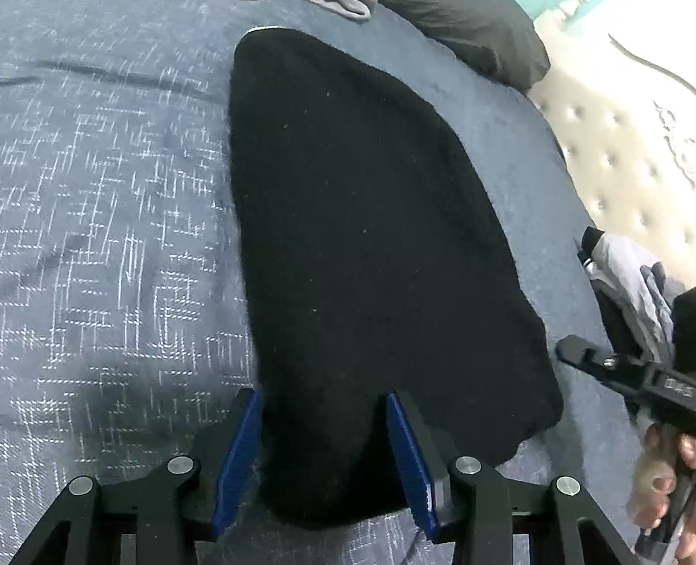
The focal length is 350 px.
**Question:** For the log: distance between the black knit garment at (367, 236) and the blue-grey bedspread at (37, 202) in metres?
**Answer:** 0.156 meters or so.

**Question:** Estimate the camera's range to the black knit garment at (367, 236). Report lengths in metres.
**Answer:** Its depth is about 0.162 meters.

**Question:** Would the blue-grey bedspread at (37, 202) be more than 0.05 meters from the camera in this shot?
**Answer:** Yes.

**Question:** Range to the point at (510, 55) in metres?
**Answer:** Looks like 0.739 meters.

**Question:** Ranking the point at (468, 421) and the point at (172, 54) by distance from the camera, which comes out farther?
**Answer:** It's the point at (172, 54).

